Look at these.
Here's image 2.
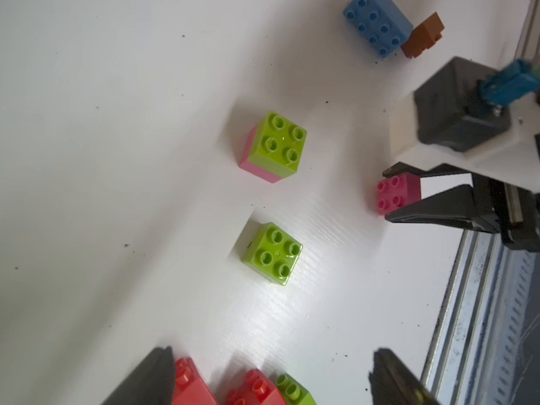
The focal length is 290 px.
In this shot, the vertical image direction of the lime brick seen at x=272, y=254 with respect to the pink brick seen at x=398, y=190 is down.
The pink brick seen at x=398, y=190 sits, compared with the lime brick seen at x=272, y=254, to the right in the photo.
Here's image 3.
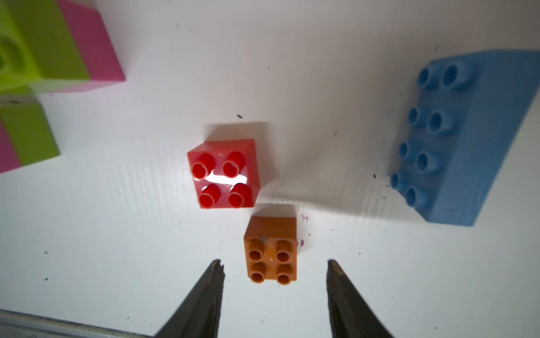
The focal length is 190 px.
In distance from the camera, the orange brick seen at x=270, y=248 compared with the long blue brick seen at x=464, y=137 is farther.
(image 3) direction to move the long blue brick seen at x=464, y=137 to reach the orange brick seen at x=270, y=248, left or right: left
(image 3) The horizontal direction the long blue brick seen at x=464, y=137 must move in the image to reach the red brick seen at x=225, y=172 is left.
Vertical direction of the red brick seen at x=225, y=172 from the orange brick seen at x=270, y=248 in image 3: up
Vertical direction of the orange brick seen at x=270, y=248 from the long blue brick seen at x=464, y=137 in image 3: down
